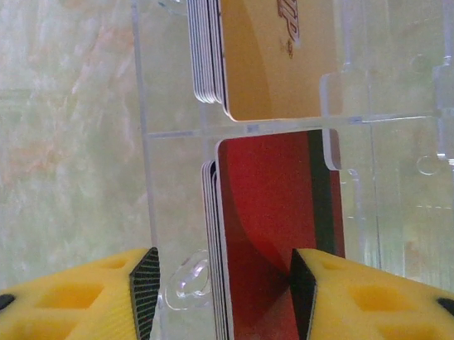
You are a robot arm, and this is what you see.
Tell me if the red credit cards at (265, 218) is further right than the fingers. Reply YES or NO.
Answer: YES
